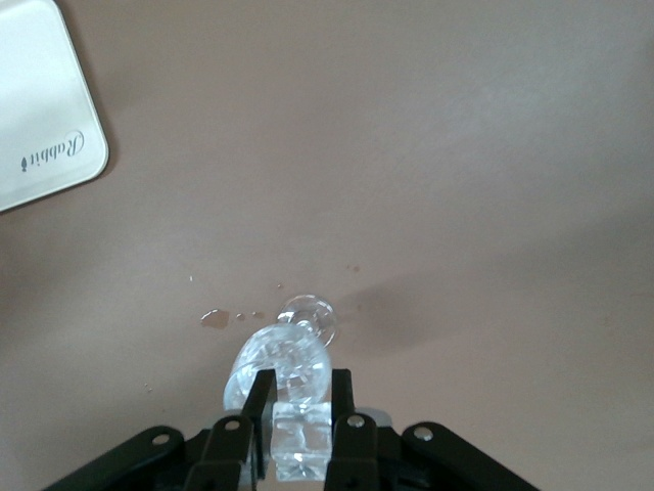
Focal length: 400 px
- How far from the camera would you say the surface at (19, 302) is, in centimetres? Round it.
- around 50cm
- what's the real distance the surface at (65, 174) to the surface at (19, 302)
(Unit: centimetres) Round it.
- around 18cm
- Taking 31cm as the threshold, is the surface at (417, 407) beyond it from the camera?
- yes
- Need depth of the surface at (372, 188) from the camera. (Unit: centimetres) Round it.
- around 45cm
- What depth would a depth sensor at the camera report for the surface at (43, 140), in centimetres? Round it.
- around 47cm
